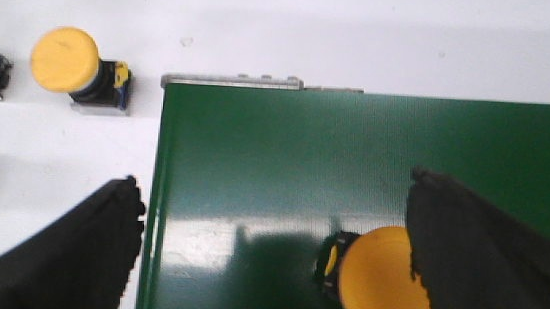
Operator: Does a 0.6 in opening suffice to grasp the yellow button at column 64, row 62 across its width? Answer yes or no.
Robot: No
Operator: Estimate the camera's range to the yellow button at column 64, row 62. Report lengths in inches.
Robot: It's roughly 10.7 in from the lens.
